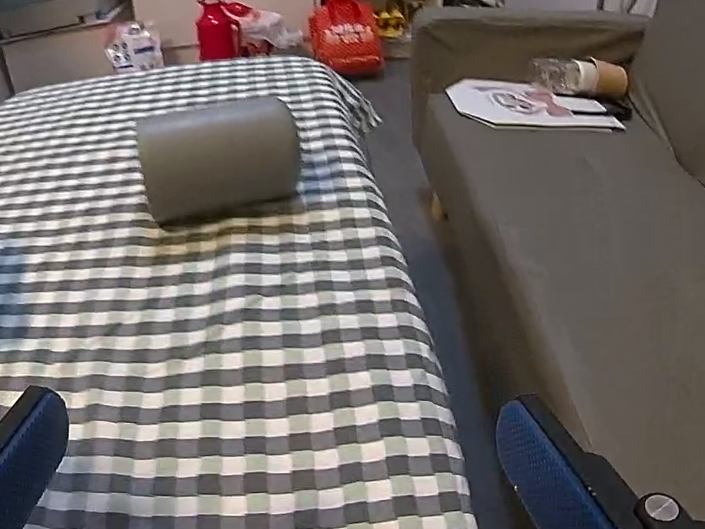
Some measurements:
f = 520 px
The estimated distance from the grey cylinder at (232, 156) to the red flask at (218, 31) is 1343 mm.
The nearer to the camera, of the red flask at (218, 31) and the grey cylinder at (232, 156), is the grey cylinder.
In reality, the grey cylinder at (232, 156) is 67 mm wide.
